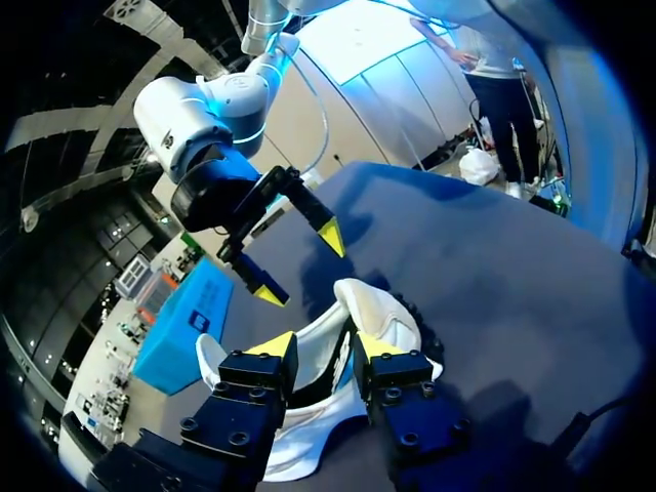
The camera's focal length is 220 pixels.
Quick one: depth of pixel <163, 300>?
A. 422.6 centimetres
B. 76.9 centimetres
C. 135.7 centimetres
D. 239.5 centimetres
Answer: D
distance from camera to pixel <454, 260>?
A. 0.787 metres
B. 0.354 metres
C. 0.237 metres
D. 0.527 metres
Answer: C
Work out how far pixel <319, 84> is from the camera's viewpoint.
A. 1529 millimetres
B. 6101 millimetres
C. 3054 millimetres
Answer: A
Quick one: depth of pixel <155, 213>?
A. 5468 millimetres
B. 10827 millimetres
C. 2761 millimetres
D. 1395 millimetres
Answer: A
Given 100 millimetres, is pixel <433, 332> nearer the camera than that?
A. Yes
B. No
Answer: B
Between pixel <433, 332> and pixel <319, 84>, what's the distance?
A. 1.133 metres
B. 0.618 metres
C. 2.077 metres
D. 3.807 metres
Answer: C
